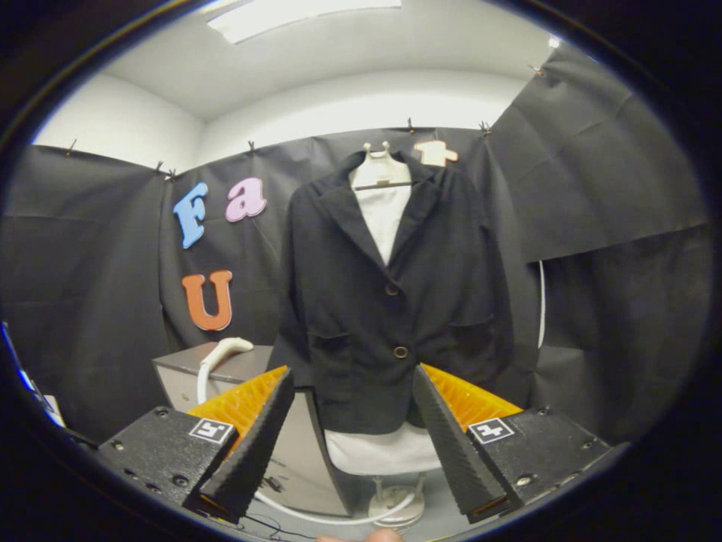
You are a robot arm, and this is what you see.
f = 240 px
Operator: which one closer to camera, the spot at pixel (528, 384) or the spot at pixel (392, 408)?
Robot: spot at pixel (392, 408)
Operator: For this image, determine the depth of the spot at pixel (444, 126). Answer in mm. Just the number.
Robot: 951
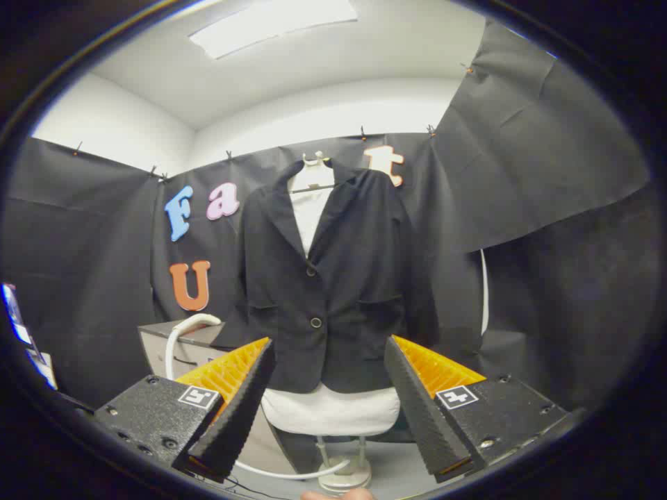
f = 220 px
Operator: which one closer to camera, the spot at pixel (478, 340) or the spot at pixel (251, 157)?
Robot: spot at pixel (478, 340)
Operator: For this image, determine the depth of the spot at pixel (358, 93). Answer in mm. Just the number.
Robot: 1146
